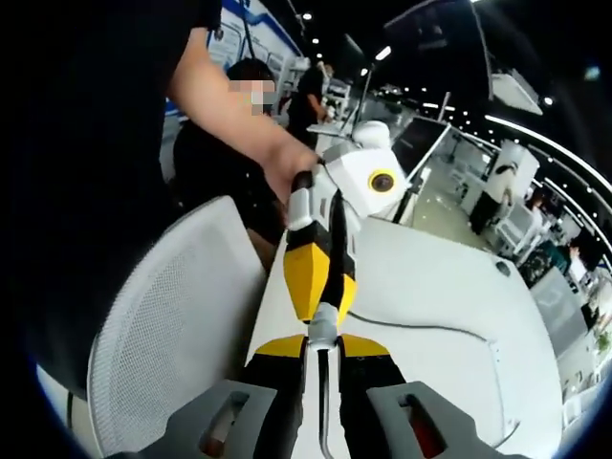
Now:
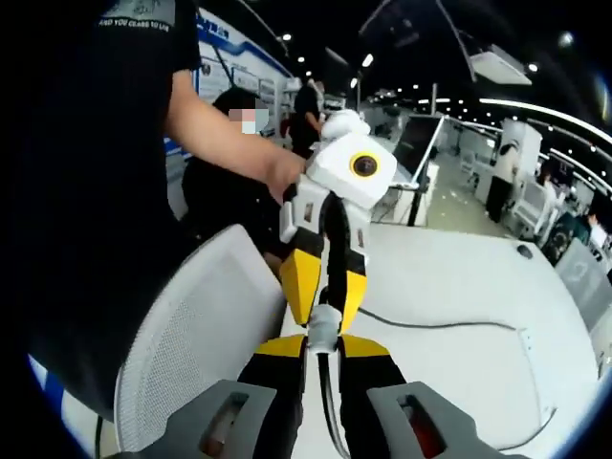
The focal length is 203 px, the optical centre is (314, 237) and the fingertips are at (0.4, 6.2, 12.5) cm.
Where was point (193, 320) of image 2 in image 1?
[172, 293]
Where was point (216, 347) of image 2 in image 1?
[193, 323]
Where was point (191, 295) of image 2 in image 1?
[173, 266]
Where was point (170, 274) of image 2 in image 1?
[152, 242]
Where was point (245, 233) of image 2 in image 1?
[234, 207]
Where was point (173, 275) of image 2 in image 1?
[155, 243]
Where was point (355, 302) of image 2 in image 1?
[347, 304]
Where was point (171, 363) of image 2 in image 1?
[146, 339]
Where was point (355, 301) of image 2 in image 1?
[347, 303]
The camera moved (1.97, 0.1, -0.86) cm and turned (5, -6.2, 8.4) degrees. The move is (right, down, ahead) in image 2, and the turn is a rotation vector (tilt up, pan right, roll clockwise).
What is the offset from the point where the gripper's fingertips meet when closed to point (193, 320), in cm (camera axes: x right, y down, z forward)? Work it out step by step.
In image 1: (172, 293)
Lens distortion: too large to triangulate
Depth by eye ≈ 22.9 cm
Right of the camera ≈ -17.0 cm
Down from the camera ≈ 11.7 cm
Offset = (right, down, depth) − fingertips = (-17.0, 11.7, 22.9) − (0.4, 6.2, 12.5) = (-17.4, 5.5, 10.4) cm
If I closed now, would that point be between the fingertips? no
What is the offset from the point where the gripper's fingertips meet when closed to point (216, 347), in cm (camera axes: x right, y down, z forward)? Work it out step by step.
In image 1: (193, 323)
Lens distortion: too large to triangulate
Depth by eye ≈ 24.6 cm
Right of the camera ≈ -14.8 cm
Down from the camera ≈ 16.6 cm
Offset = (right, down, depth) − fingertips = (-14.8, 16.6, 24.6) − (0.4, 6.2, 12.5) = (-15.2, 10.4, 12.1) cm
If I closed now, would that point be between the fingertips? no
